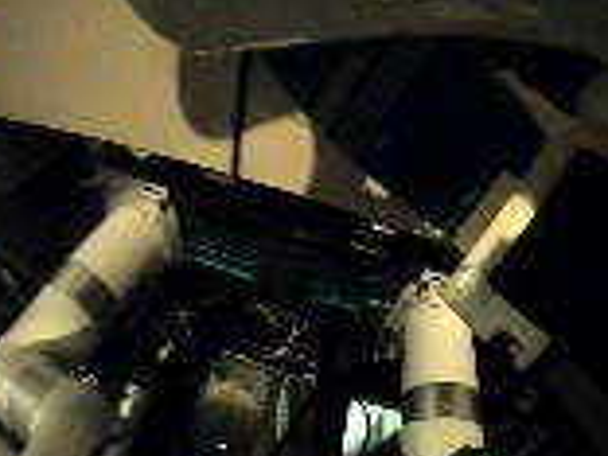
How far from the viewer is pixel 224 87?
232 millimetres

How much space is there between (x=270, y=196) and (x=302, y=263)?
0.10 metres

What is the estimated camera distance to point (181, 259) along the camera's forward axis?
0.46 meters

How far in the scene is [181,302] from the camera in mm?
525

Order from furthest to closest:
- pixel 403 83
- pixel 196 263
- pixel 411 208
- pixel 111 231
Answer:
pixel 196 263
pixel 111 231
pixel 411 208
pixel 403 83

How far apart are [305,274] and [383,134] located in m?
0.26

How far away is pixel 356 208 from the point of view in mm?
265

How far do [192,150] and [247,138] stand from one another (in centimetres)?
6.0

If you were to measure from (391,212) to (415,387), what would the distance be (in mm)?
203

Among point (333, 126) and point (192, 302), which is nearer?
point (333, 126)

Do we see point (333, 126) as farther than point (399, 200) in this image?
No

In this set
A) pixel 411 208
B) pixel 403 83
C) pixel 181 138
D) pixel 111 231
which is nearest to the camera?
pixel 403 83

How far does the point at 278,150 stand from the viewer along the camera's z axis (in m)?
0.26

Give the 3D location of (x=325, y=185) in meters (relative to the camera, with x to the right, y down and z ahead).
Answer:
(0.018, -0.038, 0.262)

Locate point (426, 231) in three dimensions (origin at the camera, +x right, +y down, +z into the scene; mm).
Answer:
(111, 2, 255)

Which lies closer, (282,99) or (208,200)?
(282,99)

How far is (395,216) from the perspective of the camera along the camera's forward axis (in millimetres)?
256

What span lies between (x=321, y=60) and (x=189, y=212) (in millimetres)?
292

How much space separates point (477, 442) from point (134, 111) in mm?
483

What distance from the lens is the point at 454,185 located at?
199mm

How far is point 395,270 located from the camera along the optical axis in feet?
1.17

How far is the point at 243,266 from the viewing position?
1.442 ft

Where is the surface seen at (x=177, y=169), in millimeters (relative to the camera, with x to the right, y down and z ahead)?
(-178, -82, 410)
